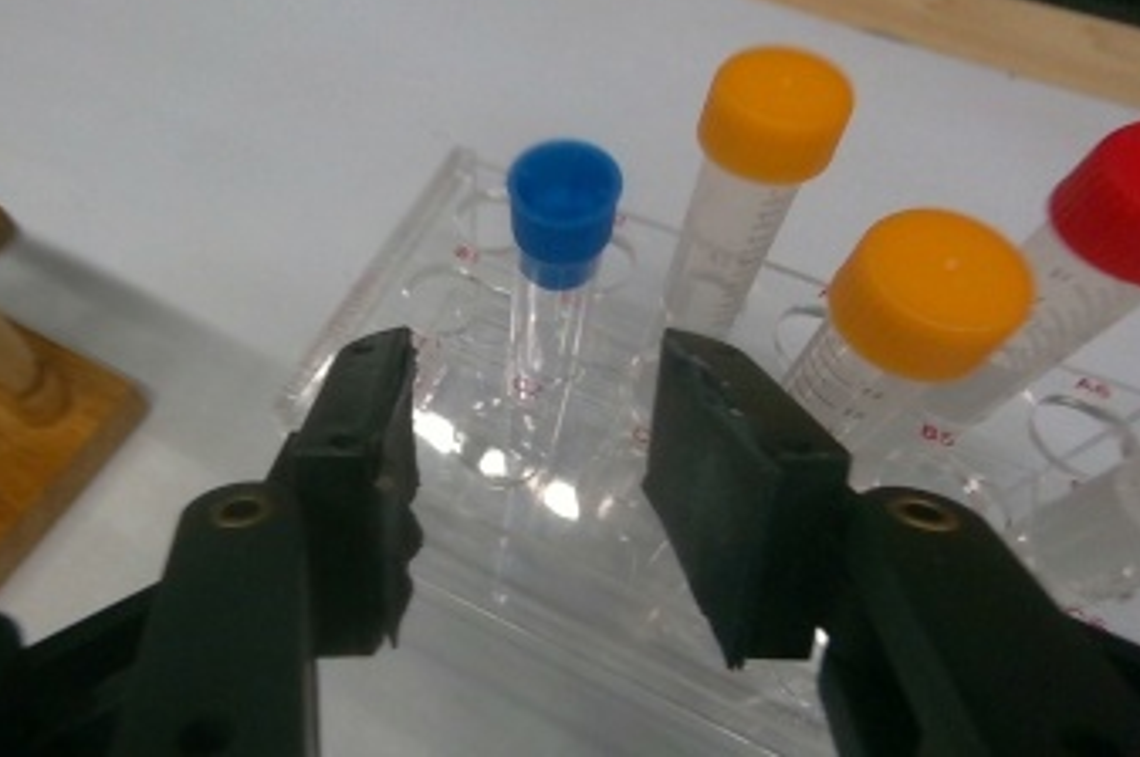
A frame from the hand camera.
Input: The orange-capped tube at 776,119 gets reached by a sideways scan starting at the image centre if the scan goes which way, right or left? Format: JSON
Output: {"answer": "right"}
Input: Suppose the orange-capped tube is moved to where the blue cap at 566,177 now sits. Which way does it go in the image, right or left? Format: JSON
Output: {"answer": "left"}
